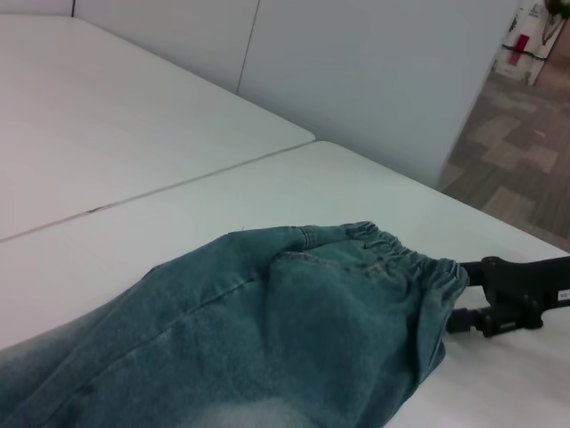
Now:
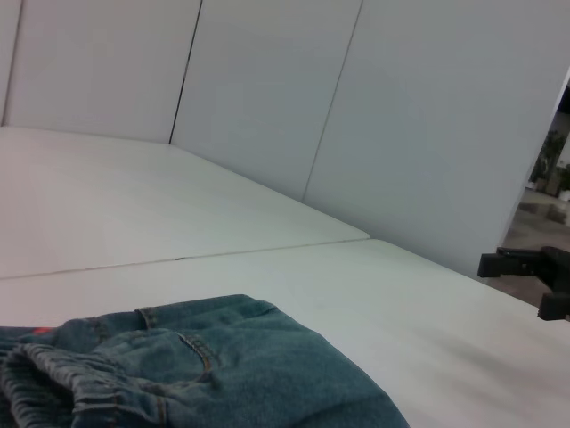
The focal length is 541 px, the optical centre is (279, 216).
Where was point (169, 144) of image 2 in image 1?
[72, 17]
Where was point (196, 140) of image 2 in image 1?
[105, 12]
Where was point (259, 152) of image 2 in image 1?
[184, 30]
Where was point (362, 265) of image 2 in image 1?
[310, 183]
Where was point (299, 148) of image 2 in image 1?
[232, 26]
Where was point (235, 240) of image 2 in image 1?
[164, 167]
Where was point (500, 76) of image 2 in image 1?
out of view
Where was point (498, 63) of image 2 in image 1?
out of view
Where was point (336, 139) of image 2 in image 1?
[275, 17]
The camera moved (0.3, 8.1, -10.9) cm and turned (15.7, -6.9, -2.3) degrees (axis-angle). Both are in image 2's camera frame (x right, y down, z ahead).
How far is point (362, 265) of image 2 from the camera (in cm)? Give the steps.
Match in image 1: (310, 183)
Lens distortion: small
With the camera's turn undone = (310, 183) rotated by (-15.7, 6.9, 2.3) degrees = (376, 337)
Shift in y = 337 - 265 = 72 px
Pixels from centre = 337 - 216 = 121 px
Depth = (focal length * move down - pixels from centre * move ahead) / shift = (541 * 8.1 - 121 * (-10.9)) / 72 = (4382.1 - (-1318.9)) / 72 = 5701 / 72 = 79.2 cm
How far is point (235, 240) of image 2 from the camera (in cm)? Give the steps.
Match in image 1: (164, 167)
Lens distortion: small
With the camera's turn undone = (164, 167) rotated by (-15.7, 6.9, 2.3) degrees = (229, 313)
Shift in y = 313 - 240 = 73 px
Pixels from centre = 313 - 216 = 97 px
Depth = (focal length * move down - pixels from centre * move ahead) / shift = (541 * 8.1 - 97 * (-10.9)) / 73 = (4382.1 - (-1057.3)) / 73 = 5439.4 / 73 = 74.5 cm
